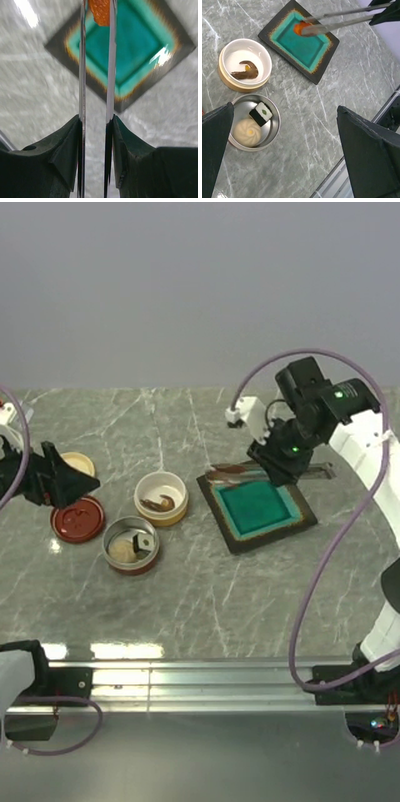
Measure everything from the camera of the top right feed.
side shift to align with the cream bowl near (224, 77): Left by 13.4 cm.
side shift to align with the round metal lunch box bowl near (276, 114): Left by 3.0 cm.
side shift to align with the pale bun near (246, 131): Left by 8.5 cm.
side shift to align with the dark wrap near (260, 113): Left by 6.0 cm.
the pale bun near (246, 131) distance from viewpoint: 35.8 cm.
